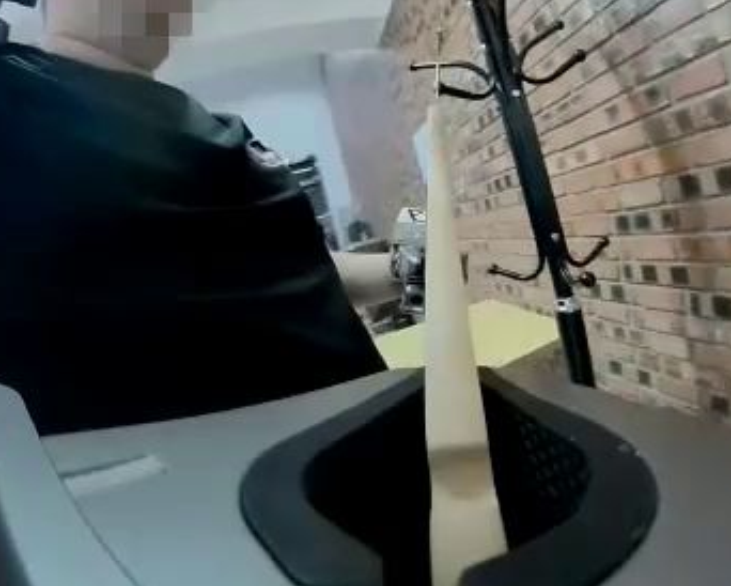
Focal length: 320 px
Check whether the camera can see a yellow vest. no
